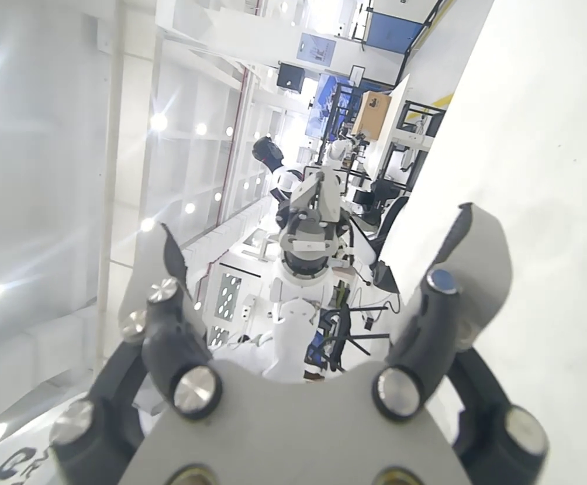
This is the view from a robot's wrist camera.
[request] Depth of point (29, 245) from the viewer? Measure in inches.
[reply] 141.8 in
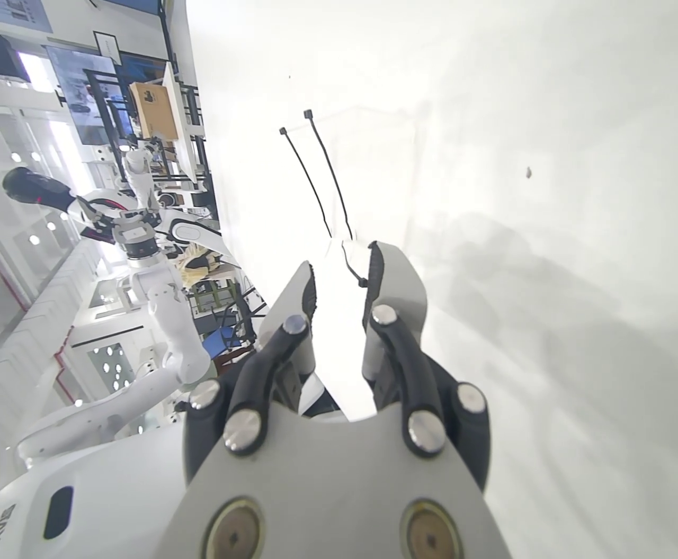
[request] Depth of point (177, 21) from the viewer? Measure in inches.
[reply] 113.8 in
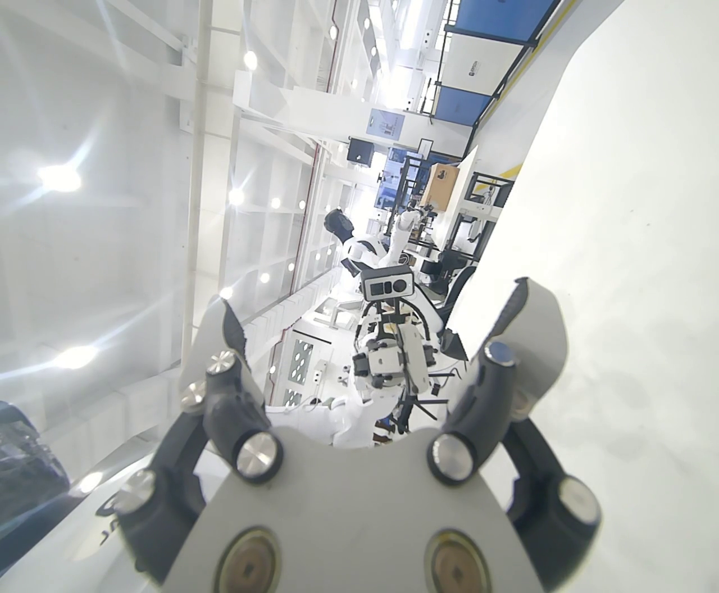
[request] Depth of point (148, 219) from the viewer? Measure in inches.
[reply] 140.2 in
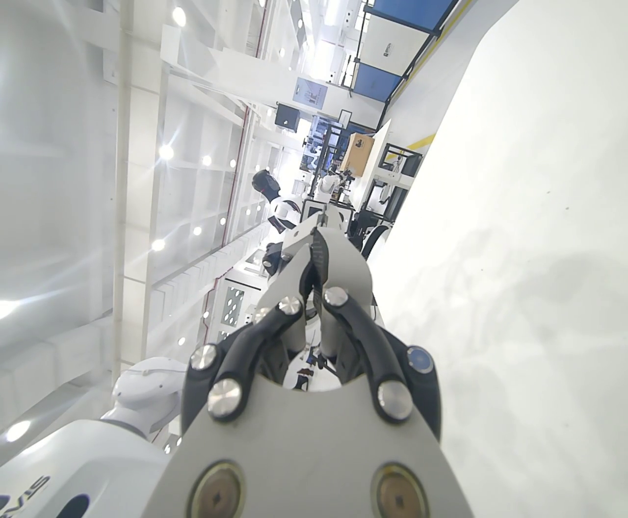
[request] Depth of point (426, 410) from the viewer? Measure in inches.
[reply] 2.4 in
